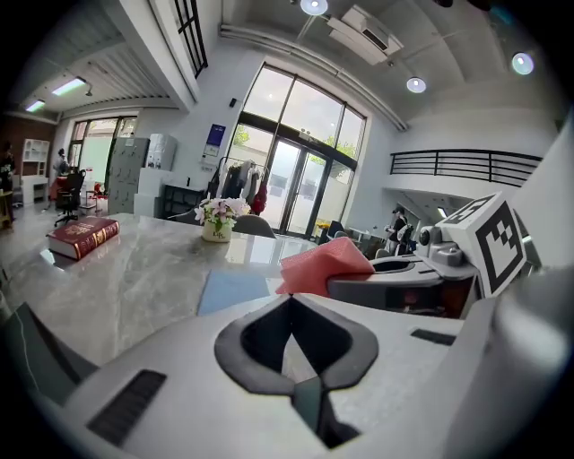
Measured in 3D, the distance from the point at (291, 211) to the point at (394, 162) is 4.1 metres.
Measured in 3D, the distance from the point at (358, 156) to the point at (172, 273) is 4.9 metres.
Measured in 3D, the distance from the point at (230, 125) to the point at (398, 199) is 5.9 metres.
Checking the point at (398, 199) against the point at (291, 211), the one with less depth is the point at (291, 211).
